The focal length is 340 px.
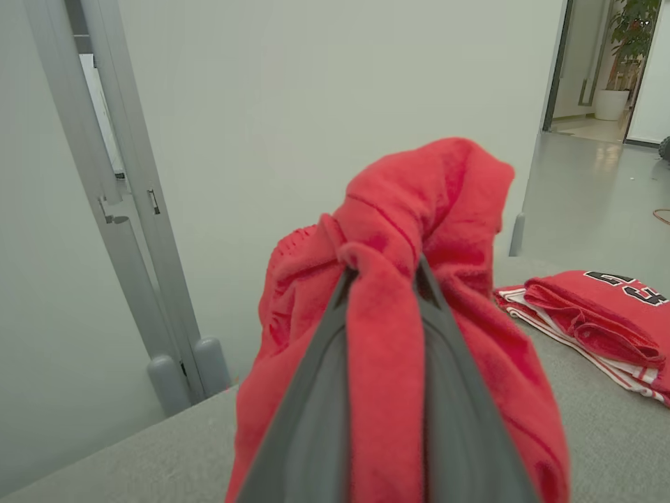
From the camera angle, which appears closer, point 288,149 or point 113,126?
point 113,126

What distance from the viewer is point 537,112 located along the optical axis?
0.871 meters

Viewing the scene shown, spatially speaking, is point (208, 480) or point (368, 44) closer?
point (208, 480)

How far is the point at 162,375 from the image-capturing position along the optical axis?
22.71 inches

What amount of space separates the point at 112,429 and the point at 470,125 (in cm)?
89.1

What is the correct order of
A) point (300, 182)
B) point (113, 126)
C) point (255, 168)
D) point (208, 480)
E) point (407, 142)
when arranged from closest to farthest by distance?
point (208, 480) < point (113, 126) < point (255, 168) < point (300, 182) < point (407, 142)

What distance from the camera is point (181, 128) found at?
46.1cm

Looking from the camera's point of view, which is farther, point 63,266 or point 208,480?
point 63,266

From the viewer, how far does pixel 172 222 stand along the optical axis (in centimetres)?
50.3

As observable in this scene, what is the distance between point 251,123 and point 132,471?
0.422 metres

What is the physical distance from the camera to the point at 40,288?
1.482 ft

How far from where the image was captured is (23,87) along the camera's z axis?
1.219 feet

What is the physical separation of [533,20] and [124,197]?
920mm

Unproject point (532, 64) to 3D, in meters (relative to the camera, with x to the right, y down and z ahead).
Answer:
(0.496, -0.472, 0.785)

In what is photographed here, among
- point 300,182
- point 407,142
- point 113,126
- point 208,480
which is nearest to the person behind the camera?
point 208,480

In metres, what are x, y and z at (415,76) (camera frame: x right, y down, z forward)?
(0.152, -0.330, 0.617)

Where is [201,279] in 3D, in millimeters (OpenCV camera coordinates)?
(-206, 44, 558)

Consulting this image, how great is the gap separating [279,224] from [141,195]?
201mm

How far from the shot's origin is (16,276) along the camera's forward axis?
43.4cm

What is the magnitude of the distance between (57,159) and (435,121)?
2.029 ft

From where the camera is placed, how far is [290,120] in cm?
52.9

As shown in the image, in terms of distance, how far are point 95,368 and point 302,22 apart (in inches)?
22.90

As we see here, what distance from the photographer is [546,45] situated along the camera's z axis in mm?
788
